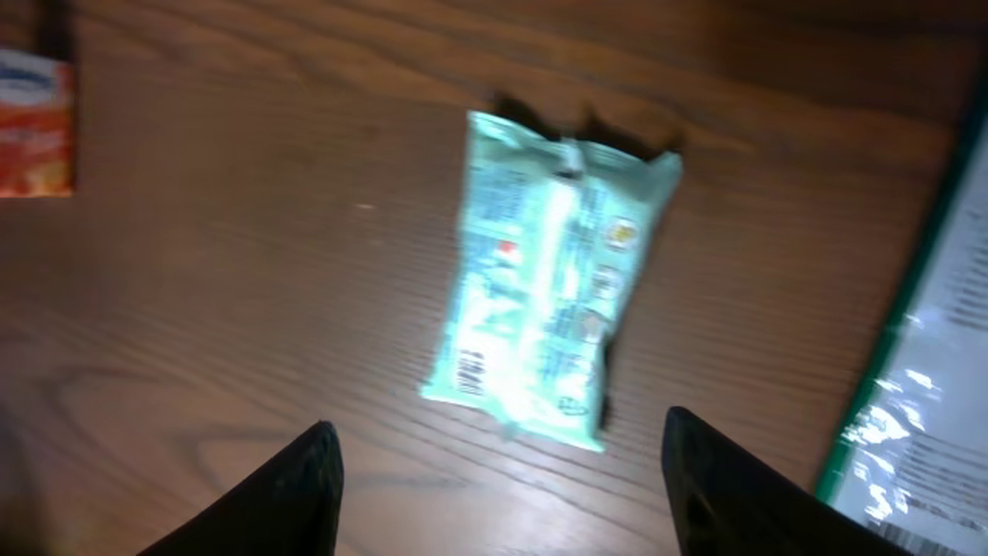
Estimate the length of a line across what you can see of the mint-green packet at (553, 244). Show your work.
True size ≈ 12.2 cm
Edge pixels: (515, 429), (575, 143)
Apparent size = √((575 − 515)² + (429 − 143)²) = 292 px
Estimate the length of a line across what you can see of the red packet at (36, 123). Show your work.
True size ≈ 7.2 cm
Edge pixels: (36, 56), (36, 195)
Apparent size = 195 − 56 = 139 px
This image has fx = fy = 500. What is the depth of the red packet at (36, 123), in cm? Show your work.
Distance from the camera = focal length × true size / apparent size = 500 × 7.2 / 139 = 25.9 cm
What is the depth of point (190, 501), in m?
0.31
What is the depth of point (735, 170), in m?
0.19
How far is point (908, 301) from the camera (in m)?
0.18
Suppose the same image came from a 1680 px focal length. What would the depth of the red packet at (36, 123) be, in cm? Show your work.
Distance from the camera = focal length × true size / apparent size = 1680 × 7.2 / 139 = 87.0 cm
